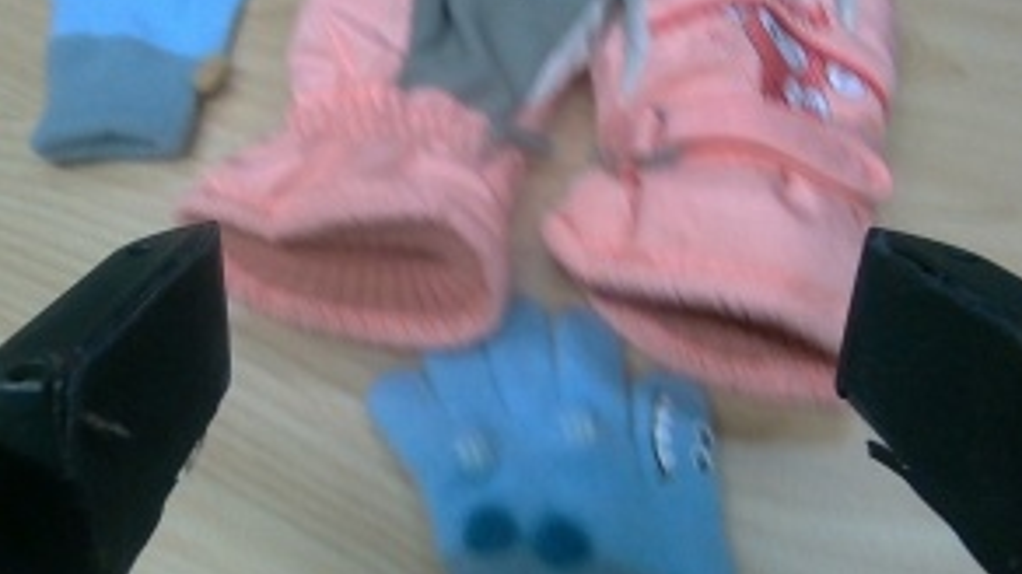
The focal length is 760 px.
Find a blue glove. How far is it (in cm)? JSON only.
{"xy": [554, 453], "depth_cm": 19.7}
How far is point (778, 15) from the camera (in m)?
0.241
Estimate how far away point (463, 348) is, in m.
0.219
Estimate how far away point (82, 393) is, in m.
0.064
